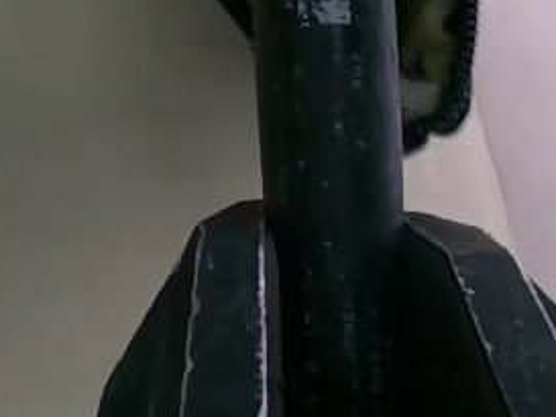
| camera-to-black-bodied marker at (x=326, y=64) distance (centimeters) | 9.3 |
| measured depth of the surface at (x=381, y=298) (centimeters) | 8.7 |
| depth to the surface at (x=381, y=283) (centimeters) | 8.7 |
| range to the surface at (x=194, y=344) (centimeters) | 6.7 |
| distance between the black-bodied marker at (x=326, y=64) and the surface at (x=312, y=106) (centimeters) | 0.5 |
